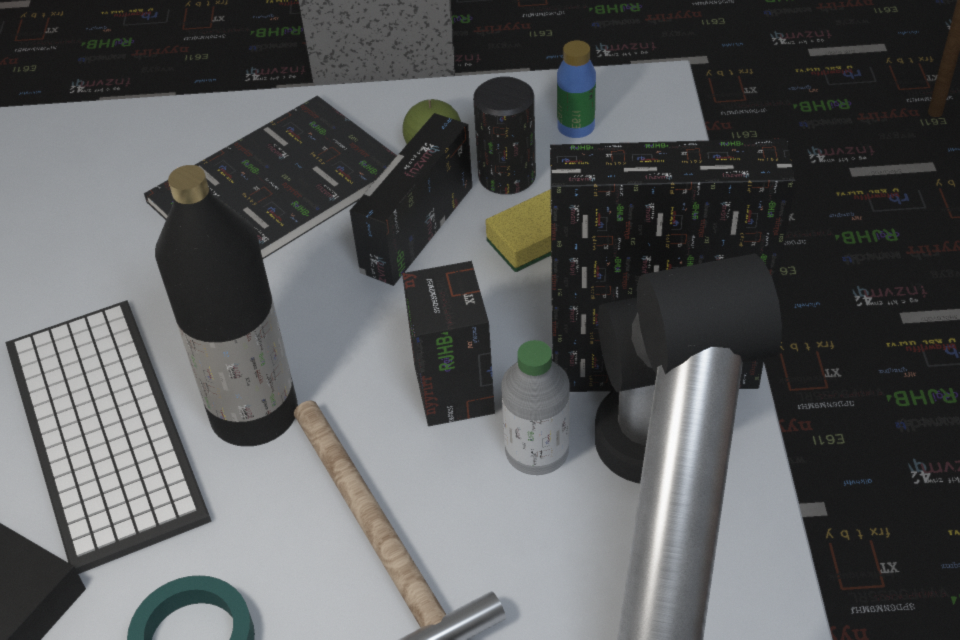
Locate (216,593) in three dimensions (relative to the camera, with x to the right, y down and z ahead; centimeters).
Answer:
(-22.8, 23.7, 115.0)

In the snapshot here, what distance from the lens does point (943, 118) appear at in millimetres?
2616

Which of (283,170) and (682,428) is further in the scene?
(283,170)

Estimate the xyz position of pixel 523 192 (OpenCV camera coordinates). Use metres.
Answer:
(0.049, -0.144, 1.502)

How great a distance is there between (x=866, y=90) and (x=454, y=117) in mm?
1443

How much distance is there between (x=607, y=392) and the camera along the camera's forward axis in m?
1.31

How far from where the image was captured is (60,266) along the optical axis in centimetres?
145.8

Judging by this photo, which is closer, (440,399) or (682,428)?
(682,428)

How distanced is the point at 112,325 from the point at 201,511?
0.26 m

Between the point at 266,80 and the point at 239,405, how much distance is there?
168.6cm

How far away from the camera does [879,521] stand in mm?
2013

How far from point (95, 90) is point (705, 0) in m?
1.33

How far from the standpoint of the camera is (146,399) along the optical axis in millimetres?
1306

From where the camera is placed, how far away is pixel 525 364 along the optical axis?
3.775 ft

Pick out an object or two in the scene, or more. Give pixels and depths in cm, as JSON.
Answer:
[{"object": "box", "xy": [655, 228], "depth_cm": 113.7}]

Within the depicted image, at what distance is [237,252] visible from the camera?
1.11 m

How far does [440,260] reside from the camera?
4.714 feet

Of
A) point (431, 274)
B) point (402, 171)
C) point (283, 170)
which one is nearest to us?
point (431, 274)
